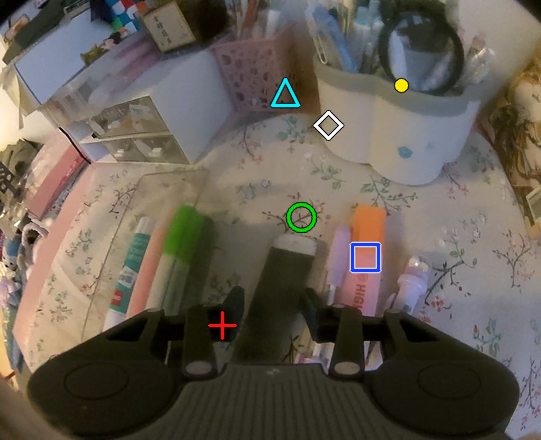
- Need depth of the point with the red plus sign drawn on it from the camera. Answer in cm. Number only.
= 9.0
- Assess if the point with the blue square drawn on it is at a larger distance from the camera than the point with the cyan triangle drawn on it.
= no
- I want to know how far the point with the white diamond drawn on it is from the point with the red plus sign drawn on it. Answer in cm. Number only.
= 17.8
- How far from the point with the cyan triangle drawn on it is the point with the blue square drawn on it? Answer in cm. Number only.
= 19.4
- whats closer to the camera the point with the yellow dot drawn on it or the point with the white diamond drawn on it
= point with the yellow dot drawn on it
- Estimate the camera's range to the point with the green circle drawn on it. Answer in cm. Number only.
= 19.5
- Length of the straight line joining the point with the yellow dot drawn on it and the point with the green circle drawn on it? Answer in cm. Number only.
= 12.3
